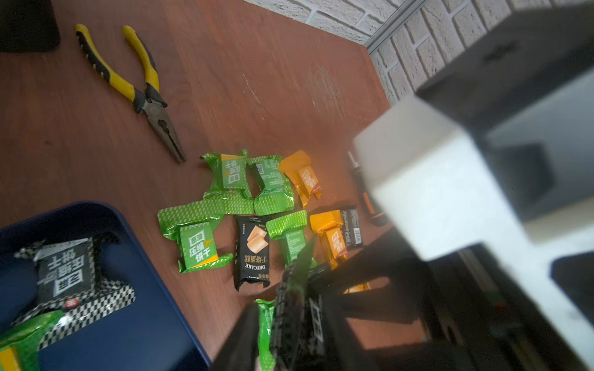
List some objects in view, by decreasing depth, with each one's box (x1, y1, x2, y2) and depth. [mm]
orange snack packet: [278, 150, 321, 208], 339 mm
green snack packet: [247, 155, 294, 215], 299 mm
green snack packet: [266, 210, 307, 267], 296 mm
green snack packet: [201, 150, 254, 215], 259 mm
yellow black pliers: [75, 23, 186, 162], 241 mm
blue tray: [0, 202, 210, 371], 194 mm

